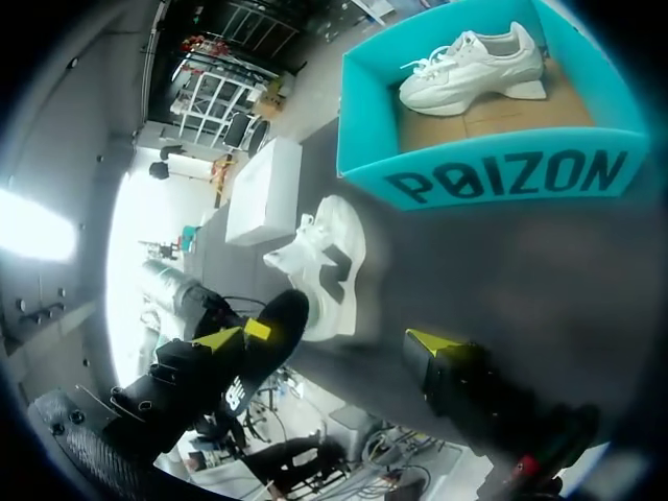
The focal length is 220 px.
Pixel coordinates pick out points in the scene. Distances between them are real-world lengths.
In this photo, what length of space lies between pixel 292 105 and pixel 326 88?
73.0 cm

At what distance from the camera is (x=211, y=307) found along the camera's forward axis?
1.090 ft

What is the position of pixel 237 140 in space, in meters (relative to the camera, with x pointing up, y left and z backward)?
(1.053, 0.835, -1.744)

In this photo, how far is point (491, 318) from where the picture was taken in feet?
0.756

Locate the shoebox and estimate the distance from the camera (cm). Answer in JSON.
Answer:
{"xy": [501, 172], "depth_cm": 16.5}

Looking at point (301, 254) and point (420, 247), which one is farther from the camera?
point (301, 254)

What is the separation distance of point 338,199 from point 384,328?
25.8 centimetres

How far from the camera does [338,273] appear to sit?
39.4cm

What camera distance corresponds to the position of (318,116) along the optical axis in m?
2.027

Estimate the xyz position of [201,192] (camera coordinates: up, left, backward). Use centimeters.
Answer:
(133.3, 274.2, -415.8)

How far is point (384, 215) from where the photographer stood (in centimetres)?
39.1

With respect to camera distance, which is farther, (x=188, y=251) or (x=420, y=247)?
(x=188, y=251)

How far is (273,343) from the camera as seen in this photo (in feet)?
1.065

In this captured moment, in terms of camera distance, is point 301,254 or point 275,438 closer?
point 301,254

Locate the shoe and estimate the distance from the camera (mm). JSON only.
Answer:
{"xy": [329, 261], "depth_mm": 392}

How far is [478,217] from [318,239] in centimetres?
27.2

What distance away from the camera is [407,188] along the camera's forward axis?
26.2 centimetres

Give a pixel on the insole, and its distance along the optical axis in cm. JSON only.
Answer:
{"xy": [261, 350], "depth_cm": 31.7}

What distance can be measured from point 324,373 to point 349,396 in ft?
0.290

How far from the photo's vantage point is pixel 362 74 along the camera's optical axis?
1.017 ft
